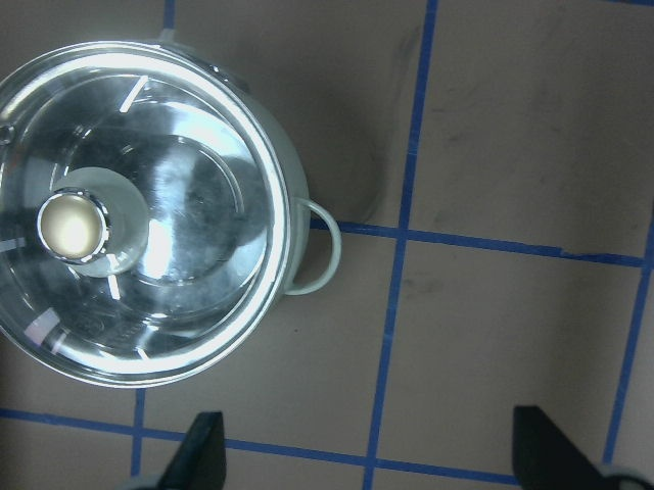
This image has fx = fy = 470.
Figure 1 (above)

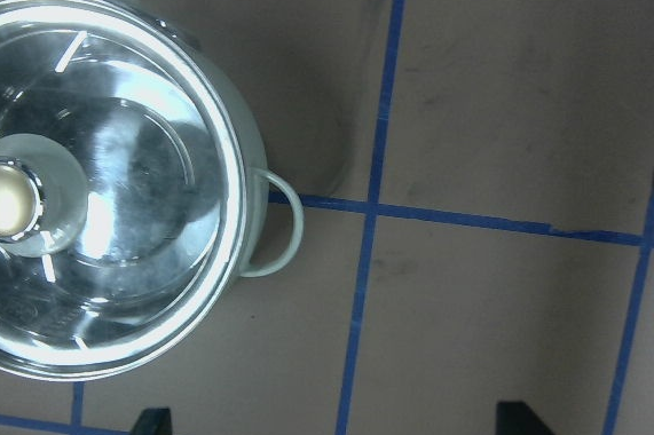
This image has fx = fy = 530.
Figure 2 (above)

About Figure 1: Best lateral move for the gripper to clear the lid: right.
